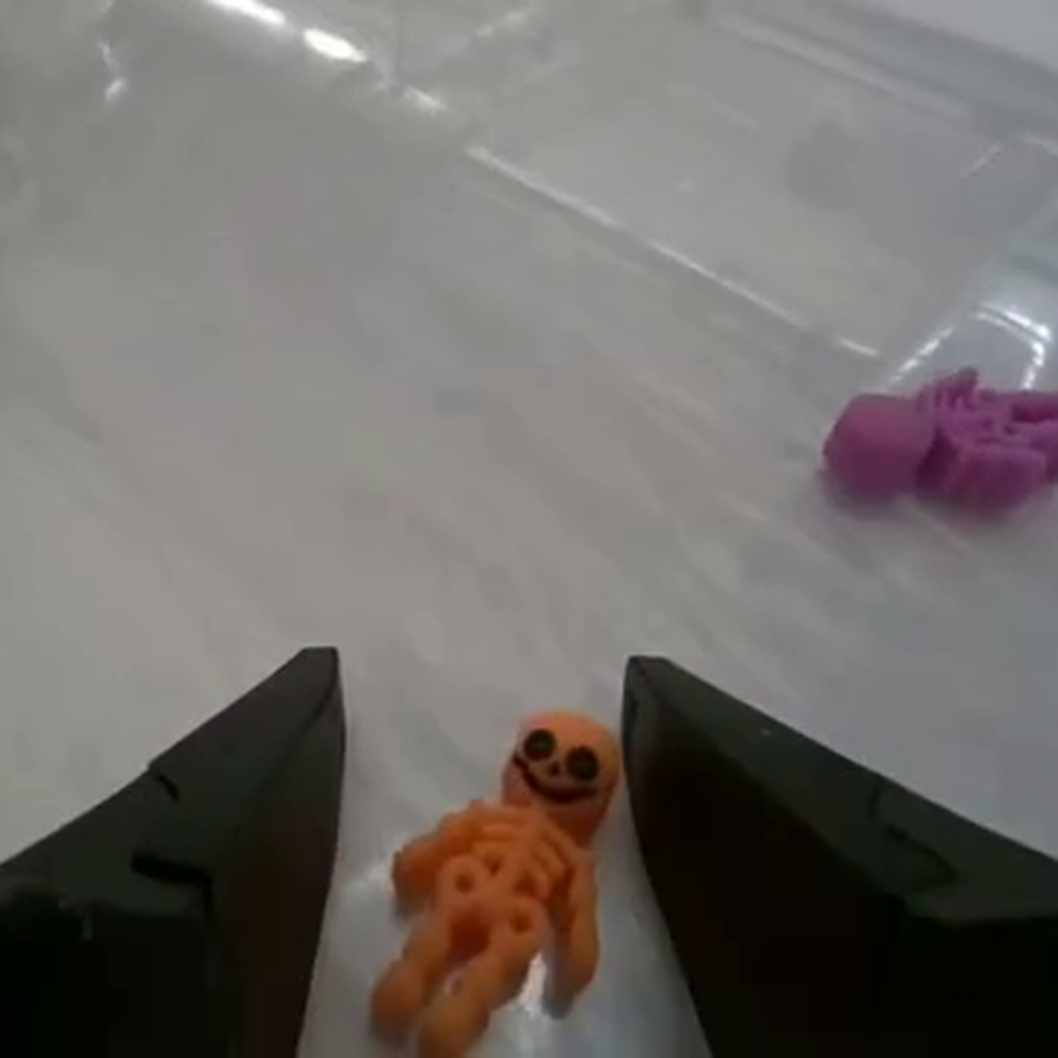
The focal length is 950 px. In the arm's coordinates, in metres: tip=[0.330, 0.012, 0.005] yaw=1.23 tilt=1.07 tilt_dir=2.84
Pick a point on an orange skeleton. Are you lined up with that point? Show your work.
Orange skeleton: pixel (504, 865)
Spot straight below the gripper: (485, 732)
Offset right in the picture: about 0.001 m
Offset up in the picture: about -0.020 m
Picture right, in the arm's axes = (cos(yaw), sin(yaw)) = (cos(1.23), sin(1.23)) = (0.334, 0.942)
Picture up, in the arm's axes = (-sin(yaw), cos(yaw)) = (-0.942, 0.334)
Move = offset right * picture right + offset up * picture up = 0.001 * (0.334, 0.942) + (-0.020) * (-0.942, 0.334) = (0.019, -0.006) m
New position = tip + move = (0.330, 0.012) + (0.019, -0.006) = (0.349, 0.006) m
Distance to move = sqrt(0.019^2 + (-0.006)^2) = 0.01992 m
Lined up (within 0.02 m)? 0.01992 < 0.02, so yes
